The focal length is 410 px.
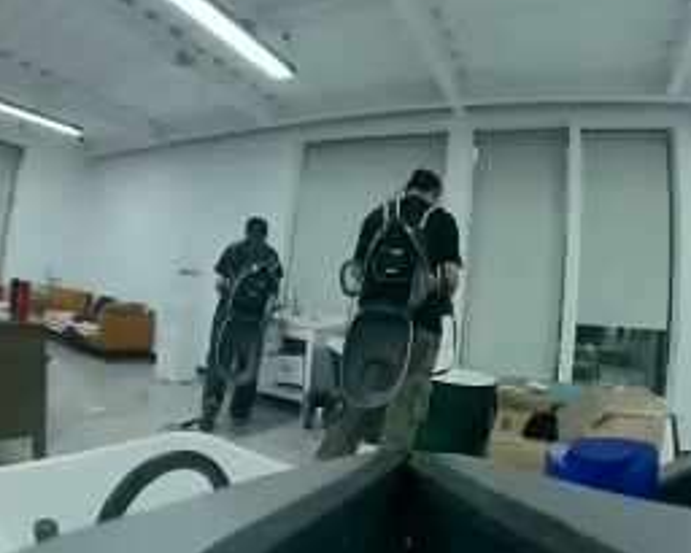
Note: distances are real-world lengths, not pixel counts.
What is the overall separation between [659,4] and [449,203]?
2.25m

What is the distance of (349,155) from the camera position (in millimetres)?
4071

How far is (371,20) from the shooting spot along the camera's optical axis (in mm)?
2630

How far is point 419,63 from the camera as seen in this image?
313.0 centimetres

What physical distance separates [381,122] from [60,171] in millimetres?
5209

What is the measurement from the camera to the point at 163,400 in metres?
3.48

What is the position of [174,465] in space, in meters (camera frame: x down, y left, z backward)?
(0.211, 0.195, -0.431)

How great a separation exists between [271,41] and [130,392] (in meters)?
3.29

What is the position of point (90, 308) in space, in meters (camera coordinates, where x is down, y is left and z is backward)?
(0.496, 3.764, -5.687)

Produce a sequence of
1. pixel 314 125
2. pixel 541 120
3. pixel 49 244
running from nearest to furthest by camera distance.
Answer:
pixel 541 120
pixel 314 125
pixel 49 244

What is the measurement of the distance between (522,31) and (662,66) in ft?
3.96

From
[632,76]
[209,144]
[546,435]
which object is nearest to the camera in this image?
[546,435]

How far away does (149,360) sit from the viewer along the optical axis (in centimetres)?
489.3

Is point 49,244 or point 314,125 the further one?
point 49,244

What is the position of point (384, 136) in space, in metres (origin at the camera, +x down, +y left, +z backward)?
(-1.380, -0.365, -3.866)

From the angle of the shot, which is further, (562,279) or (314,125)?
(314,125)

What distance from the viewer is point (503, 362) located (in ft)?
10.98

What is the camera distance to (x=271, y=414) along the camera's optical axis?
10.617 ft

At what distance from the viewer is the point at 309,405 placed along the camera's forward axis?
10.286ft

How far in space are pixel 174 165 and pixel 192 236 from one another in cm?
106.3

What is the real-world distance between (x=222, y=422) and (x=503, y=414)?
2.00 meters

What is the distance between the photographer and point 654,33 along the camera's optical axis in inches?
80.94

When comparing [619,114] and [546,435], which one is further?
[619,114]
